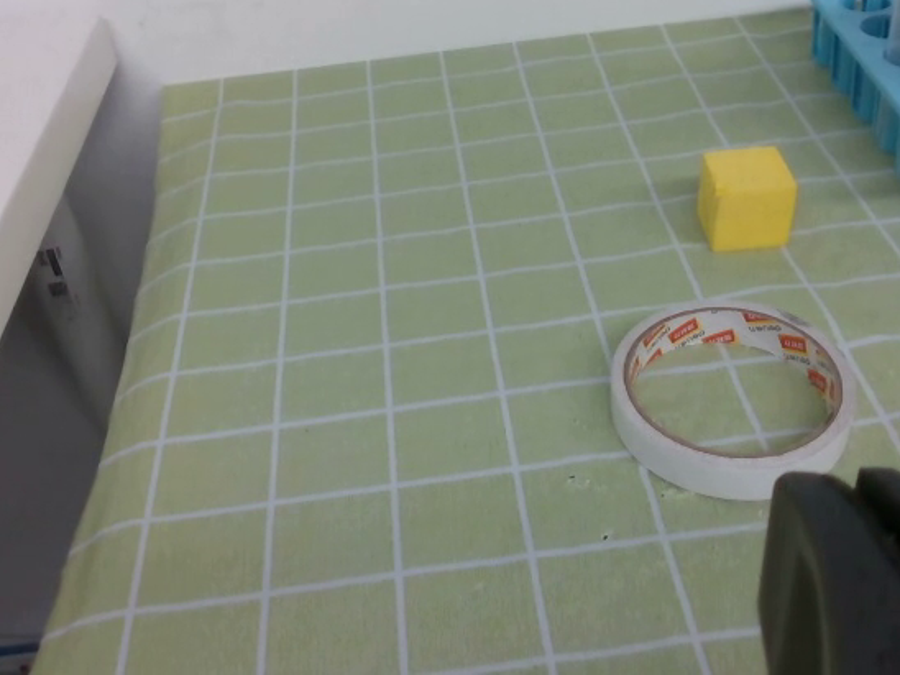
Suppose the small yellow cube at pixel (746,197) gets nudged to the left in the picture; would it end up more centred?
Yes.
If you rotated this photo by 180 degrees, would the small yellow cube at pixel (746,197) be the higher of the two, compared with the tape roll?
No.
